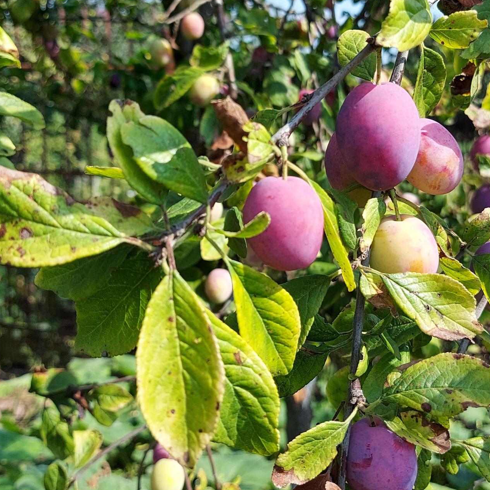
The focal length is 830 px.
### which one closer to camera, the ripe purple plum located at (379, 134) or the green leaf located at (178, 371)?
green leaf

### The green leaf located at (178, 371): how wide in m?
0.029

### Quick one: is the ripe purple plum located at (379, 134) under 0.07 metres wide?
yes

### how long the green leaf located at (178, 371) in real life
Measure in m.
0.064

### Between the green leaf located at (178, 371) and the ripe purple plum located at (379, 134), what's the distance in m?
0.131

